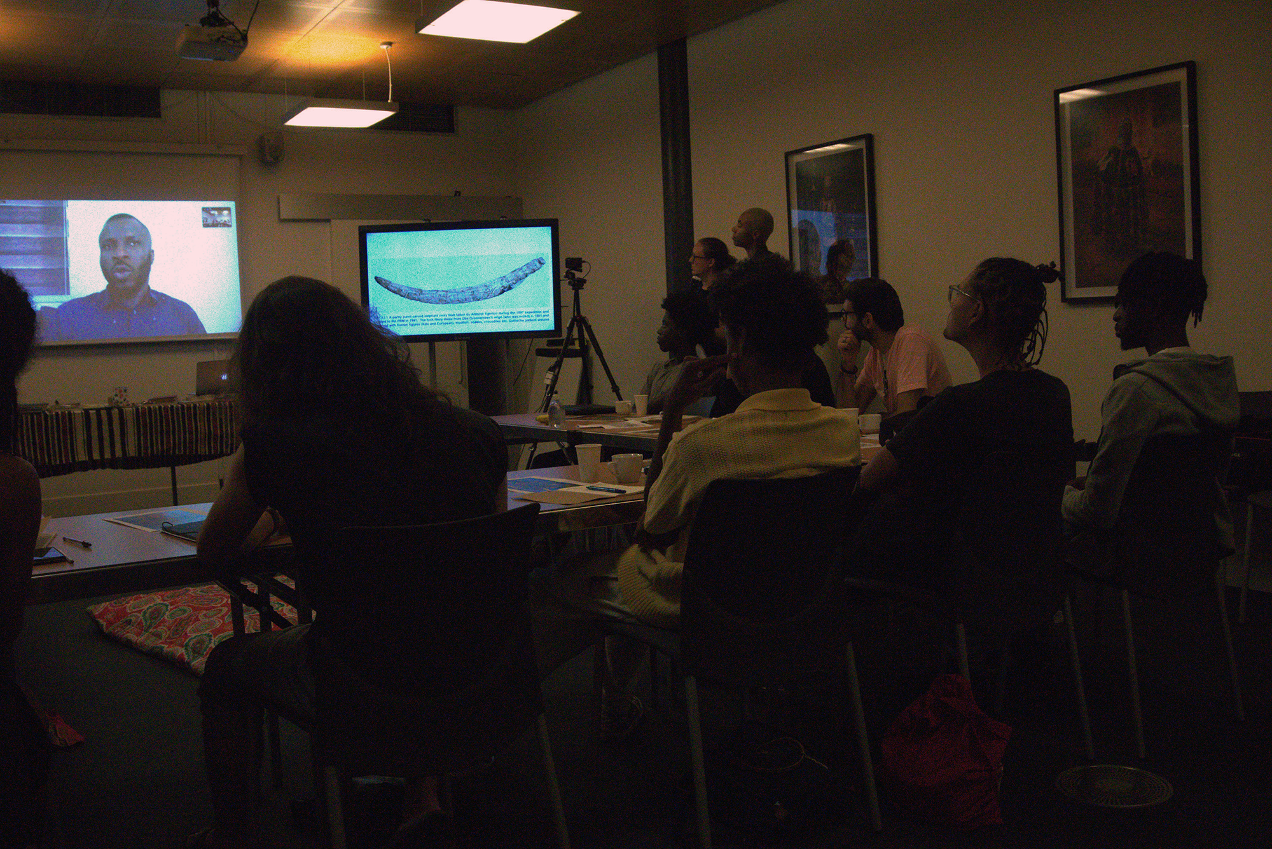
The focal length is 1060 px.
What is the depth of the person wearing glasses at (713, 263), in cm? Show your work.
Endpoints: (692, 278), (726, 244)
True size ~ 24.2 cm
Apparent size = sqrt((726 - 692)**2 + (278 - 244)**2) = 48 px
Depth = focal length * true size / apparent size = 1060 * 24.2 / 48 = 534.4 cm
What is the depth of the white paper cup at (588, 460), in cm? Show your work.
Endpoints: (588, 444), (588, 482)
True size ~ 9.7 cm
Apparent size = 482 - 444 = 38 px
Depth = focal length * true size / apparent size = 1060 * 9.7 / 38 = 270.6 cm
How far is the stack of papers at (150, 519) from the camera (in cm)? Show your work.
Endpoints: (105, 519), (206, 512)
True size ~ 22.2 cm
Apparent size = sqrt((206 - 105)**2 + (519 - 512)**2) = 101 px
Depth = focal length * true size / apparent size = 1060 * 22.2 / 101 = 233.0 cm
